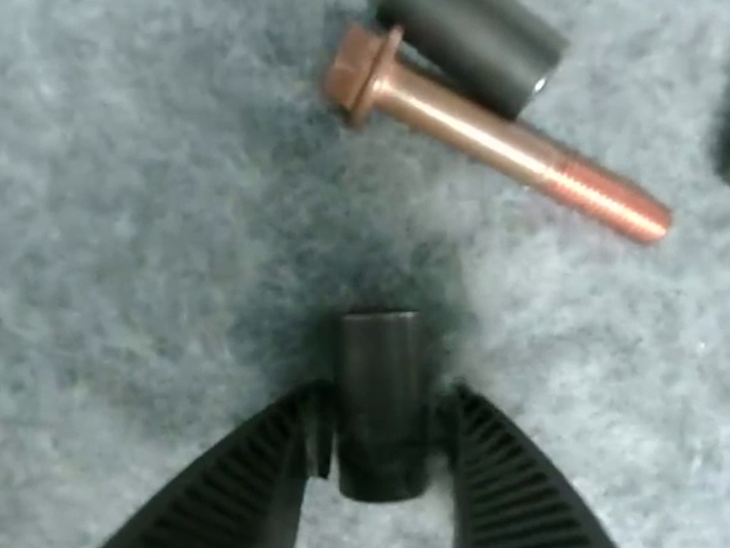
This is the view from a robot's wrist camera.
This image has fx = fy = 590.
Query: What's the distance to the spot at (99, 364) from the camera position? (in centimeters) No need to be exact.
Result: 11 centimetres
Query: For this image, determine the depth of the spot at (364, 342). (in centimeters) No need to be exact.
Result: 10 centimetres
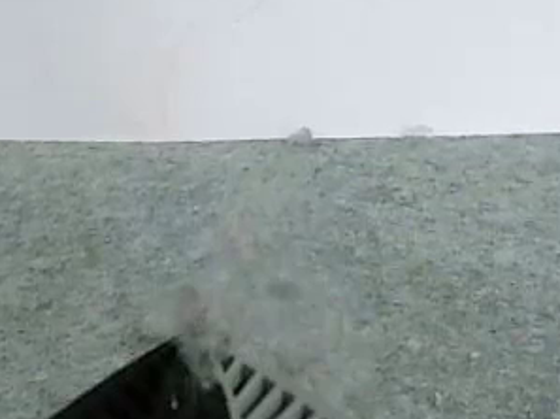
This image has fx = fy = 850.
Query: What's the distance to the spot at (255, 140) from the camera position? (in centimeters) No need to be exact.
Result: 46 centimetres
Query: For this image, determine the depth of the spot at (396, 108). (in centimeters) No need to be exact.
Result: 45 centimetres
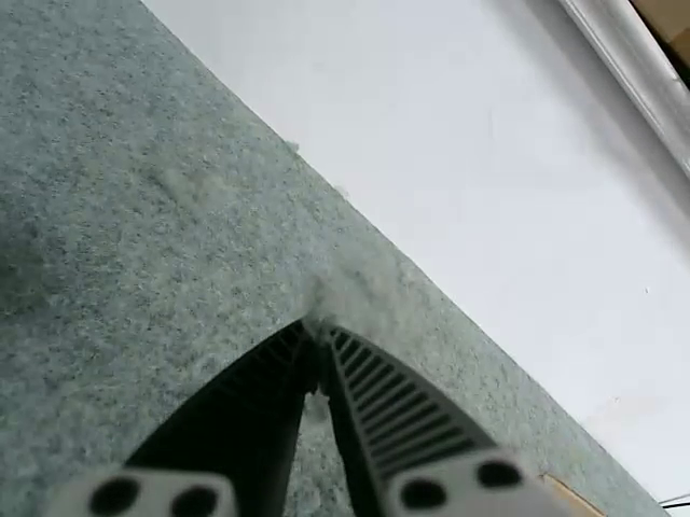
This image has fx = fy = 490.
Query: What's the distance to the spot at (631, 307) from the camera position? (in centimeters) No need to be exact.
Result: 48 centimetres
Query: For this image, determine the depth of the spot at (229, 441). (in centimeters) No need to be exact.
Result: 9 centimetres
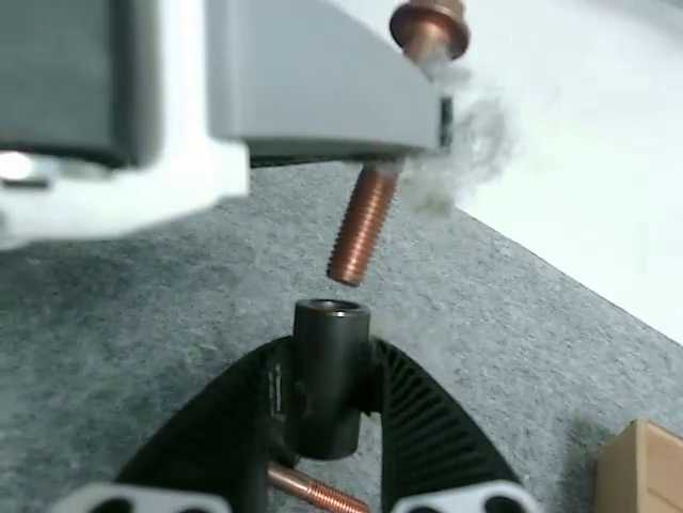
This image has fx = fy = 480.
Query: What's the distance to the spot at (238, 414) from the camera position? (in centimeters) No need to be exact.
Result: 10 centimetres
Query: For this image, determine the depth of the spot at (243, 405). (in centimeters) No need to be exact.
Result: 10 centimetres
